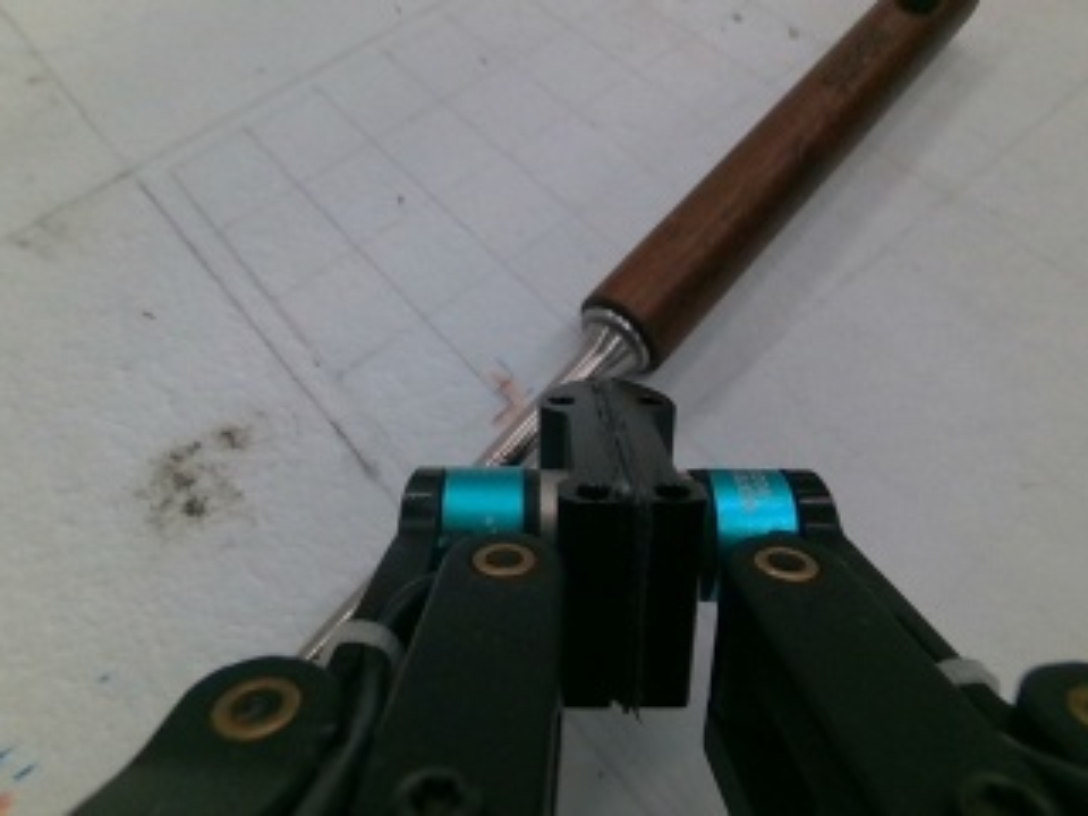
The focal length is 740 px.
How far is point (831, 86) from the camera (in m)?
0.148
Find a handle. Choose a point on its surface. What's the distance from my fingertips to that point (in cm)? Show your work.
Where the fingertips would meet: pixel (589, 456), depth ~ 11.4 cm
Handle: pixel (759, 205), depth ~ 13.6 cm
Forward = object depth - fingertip depth = 13.6 - 11.4 = 2.2 cm
Right of the fingertips ~ 3.3 cm
Down from the fingertips ~ -4.5 cm
Straight-line distance = sqrt(forward**2 + right**2 + down**2) = sqrt(2.2**2 + 3.3**2 + (-4.5)**2) = 6.0 cm
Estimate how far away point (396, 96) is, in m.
0.172
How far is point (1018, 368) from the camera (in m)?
0.130
